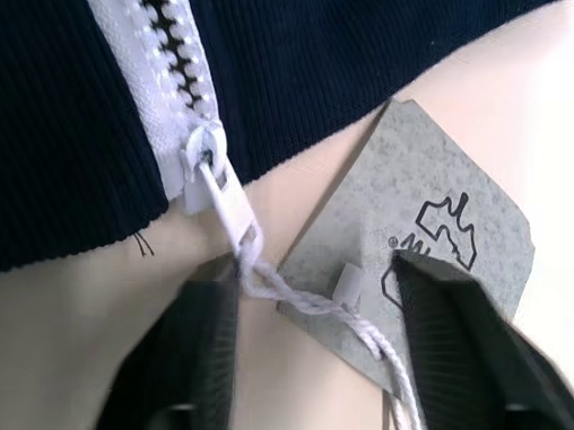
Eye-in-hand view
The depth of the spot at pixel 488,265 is 0.132 m.
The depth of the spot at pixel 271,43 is 0.095 m.
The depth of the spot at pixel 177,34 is 0.077 m.
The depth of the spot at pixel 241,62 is 0.093 m.
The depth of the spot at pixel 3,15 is 0.072 m.
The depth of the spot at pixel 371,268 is 0.115 m.
